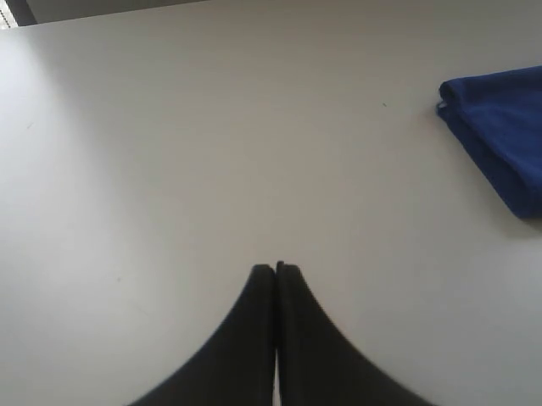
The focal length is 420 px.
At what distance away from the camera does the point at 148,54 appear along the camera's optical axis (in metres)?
0.510

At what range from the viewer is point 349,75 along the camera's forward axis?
0.428 meters

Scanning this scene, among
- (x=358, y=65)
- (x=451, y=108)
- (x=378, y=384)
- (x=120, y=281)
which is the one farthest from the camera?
(x=358, y=65)

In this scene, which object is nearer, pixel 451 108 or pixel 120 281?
pixel 120 281

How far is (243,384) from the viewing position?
66 mm

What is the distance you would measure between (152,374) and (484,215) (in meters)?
0.223

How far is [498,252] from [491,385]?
85 millimetres

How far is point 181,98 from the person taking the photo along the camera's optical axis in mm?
424

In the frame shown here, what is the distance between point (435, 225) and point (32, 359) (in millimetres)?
249

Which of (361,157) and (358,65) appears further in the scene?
(358,65)

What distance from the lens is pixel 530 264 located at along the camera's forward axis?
24.8 centimetres

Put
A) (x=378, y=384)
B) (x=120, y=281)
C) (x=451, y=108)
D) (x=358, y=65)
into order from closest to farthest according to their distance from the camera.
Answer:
(x=378, y=384) < (x=120, y=281) < (x=451, y=108) < (x=358, y=65)

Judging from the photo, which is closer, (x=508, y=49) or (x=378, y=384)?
(x=378, y=384)

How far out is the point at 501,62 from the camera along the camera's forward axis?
417 millimetres

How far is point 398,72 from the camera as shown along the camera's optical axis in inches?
16.66

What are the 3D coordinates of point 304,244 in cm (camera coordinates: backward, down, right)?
(-27.2, 2.7, 2.1)

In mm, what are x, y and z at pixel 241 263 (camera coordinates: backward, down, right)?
(-265, 38, -19)

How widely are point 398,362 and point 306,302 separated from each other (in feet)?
0.467

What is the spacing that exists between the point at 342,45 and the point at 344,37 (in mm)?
22

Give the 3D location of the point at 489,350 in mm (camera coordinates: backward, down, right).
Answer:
(-214, 73, 109)

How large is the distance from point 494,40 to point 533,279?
322 mm

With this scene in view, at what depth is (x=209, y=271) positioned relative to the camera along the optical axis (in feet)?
0.860

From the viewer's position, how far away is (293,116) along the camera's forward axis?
0.381m
